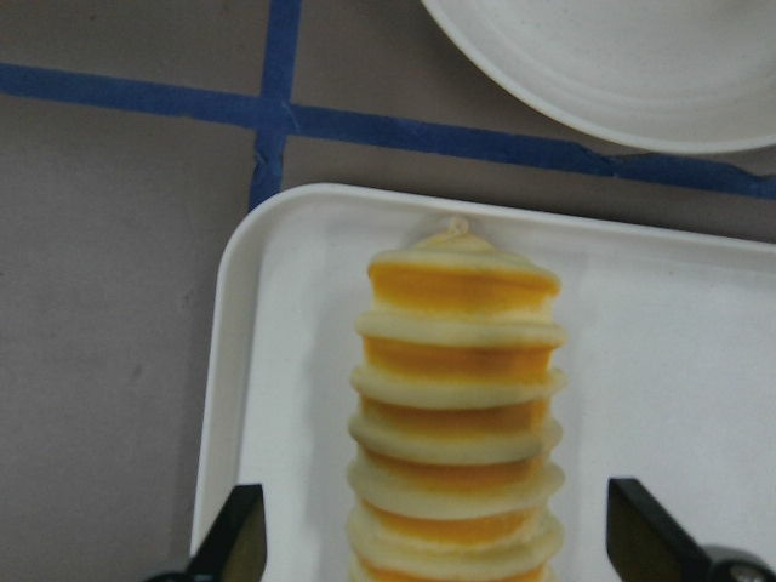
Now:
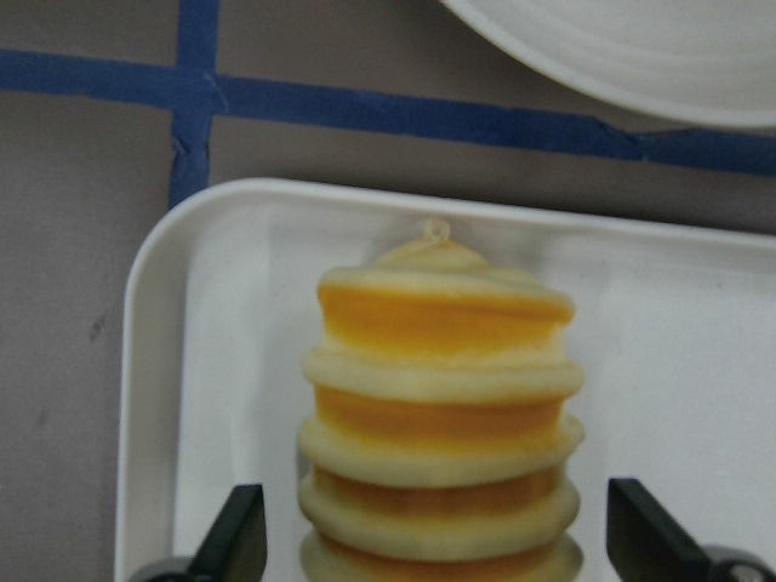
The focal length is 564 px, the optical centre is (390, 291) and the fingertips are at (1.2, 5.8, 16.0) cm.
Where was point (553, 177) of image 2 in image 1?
[546, 188]
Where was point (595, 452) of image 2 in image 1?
[575, 400]
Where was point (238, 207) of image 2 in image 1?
[305, 206]
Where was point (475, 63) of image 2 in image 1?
[488, 100]
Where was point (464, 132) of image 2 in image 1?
[479, 152]
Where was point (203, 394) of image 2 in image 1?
[269, 352]
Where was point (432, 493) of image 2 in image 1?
[455, 414]
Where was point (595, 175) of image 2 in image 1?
[578, 187]
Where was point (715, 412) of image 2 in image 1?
[668, 372]
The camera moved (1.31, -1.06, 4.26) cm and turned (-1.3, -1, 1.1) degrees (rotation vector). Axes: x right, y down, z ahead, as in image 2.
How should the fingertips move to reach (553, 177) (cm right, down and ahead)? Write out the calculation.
In image 1: (546, 188)
Lens distortion: small
With the camera's turn undone = (546, 188) rotated by (1.3, 1, -1.1) degrees = (555, 171)
Parallax in y = 171 − 177 = -6 px, too small to triangulate
Depth ≈ 14.6 cm
Right of the camera = (x − centre x) × depth ÷ focal length = (553 − 390) × 14.6 ÷ 564 = 4.2 cm
Down from the camera = (y − centre y) × depth ÷ focal length = (177 − 291) × 14.6 ÷ 564 = -3.0 cm
Offset = (right, down, depth) − fingertips = (4.2, -3.0, 14.6) − (1.2, 5.8, 16.0) = (3.0, -8.8, -1.4) cm
Between the fingers? no
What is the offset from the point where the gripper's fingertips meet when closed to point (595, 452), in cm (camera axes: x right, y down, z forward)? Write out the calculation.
In image 1: (575, 400)
Lens distortion: small
With the camera's turn undone = (575, 400) rotated by (1.3, 1, -1.1) degrees = (587, 384)
Parallax in y = 384 − 452 = -68 px
Pixels from centre = 384 − 291 = 93 px
Depth = (focal length × move down − pixels from centre × move ahead) ÷ parallax = (564 × (-1.06) − 93 × 4.26) ÷ (-68) = (-597.84 − 396.18) ÷ (-68) = -994.02 ÷ (-68) = 14.6 cm
Right of the camera = (x − centre x) × depth ÷ focal length = (595 − 390) × 14.6 ÷ 564 = 5.3 cm
Down from the camera = (y − centre y) × depth ÷ focal length = (452 − 291) × 14.6 ÷ 564 = 4.2 cm
Offset = (right, down, depth) − fingertips = (5.3, 4.2, 14.6) − (1.2, 5.8, 16.0) = (4.1, -1.6, -1.4) cm
Between the fingers? maybe
